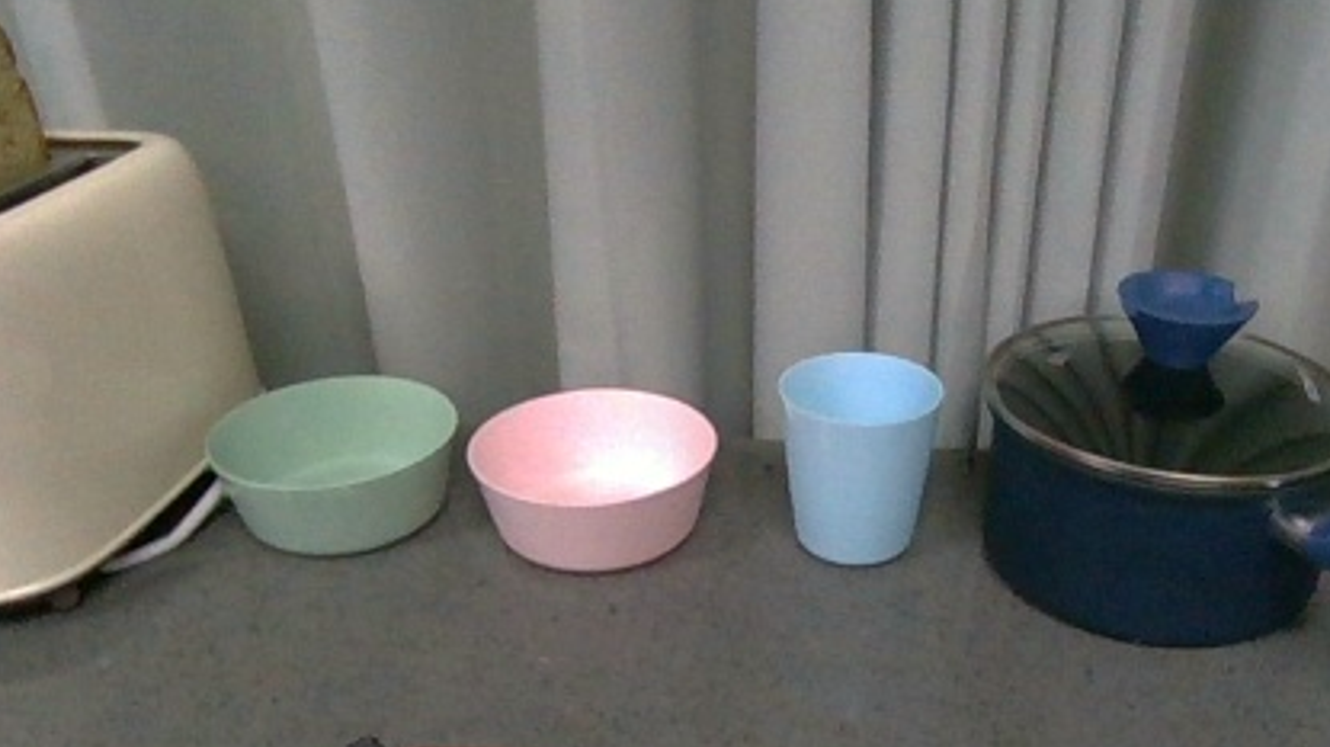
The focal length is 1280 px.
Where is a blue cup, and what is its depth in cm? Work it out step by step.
Location: (847, 498)
Edges: (860, 354), (860, 562)
Size in the image = 562 - 354 = 208 px
True size ≈ 10.2 cm
Distance = focal length * true size / size in the image = 1280 * 10.2 / 208 = 62.8 cm
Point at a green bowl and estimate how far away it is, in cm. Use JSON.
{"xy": [379, 434], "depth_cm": 65.9}
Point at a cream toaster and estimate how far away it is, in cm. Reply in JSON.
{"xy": [1, 386], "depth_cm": 50.3}
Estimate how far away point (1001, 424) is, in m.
0.555
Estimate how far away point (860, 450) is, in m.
0.560
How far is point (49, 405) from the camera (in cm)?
52.5
